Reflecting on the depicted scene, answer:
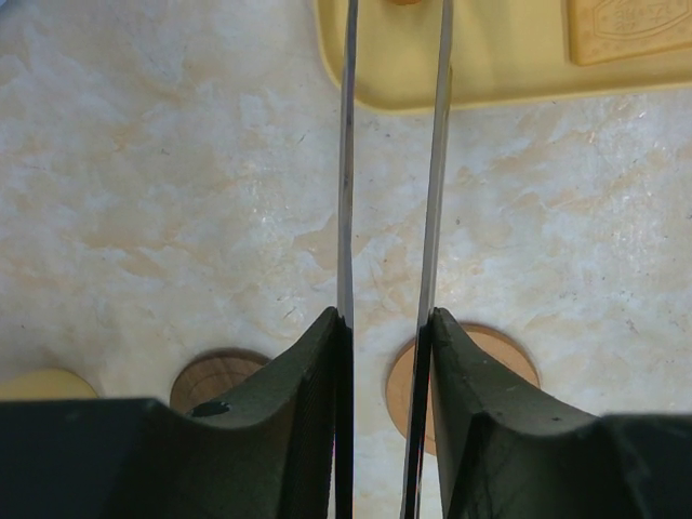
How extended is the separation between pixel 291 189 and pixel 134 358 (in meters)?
0.152

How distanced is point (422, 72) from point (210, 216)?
0.446 feet

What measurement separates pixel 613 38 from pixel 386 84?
0.103m

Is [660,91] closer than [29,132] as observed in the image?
Yes

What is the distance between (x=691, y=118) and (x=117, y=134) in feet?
0.952

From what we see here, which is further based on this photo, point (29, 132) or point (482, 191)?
point (29, 132)

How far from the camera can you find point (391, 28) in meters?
0.217

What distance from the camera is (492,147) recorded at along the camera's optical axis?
228 mm

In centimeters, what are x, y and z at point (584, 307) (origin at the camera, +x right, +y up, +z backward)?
(13.1, -2.6, -24.6)

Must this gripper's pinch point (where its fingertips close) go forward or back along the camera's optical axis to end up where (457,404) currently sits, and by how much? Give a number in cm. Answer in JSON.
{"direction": "back", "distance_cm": 6.6}

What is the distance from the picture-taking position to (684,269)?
23.1cm

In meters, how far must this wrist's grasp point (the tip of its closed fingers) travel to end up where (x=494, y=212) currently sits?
0.119

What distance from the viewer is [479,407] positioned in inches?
2.86

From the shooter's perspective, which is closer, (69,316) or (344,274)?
(344,274)

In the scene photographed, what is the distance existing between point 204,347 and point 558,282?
210 millimetres

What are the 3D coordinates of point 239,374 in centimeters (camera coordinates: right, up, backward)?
(-6.3, -6.9, -28.6)

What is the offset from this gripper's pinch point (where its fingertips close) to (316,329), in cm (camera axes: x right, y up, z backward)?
(-2.1, 0.1, 2.4)

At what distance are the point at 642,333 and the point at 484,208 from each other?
0.378 feet

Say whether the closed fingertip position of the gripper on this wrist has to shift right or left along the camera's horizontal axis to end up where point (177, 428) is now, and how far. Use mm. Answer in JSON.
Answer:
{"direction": "left", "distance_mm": 25}

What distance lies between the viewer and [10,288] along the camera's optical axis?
300 millimetres

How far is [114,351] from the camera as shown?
0.304 m

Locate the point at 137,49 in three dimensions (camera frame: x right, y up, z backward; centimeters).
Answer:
(-10.3, 10.5, -24.1)

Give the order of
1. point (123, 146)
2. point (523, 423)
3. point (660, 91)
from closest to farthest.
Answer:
1. point (523, 423)
2. point (660, 91)
3. point (123, 146)

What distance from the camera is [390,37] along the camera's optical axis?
0.218 meters

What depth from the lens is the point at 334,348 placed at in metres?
0.112

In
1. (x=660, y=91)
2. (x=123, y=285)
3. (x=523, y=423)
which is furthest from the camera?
(x=123, y=285)

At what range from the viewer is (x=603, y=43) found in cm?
19.5
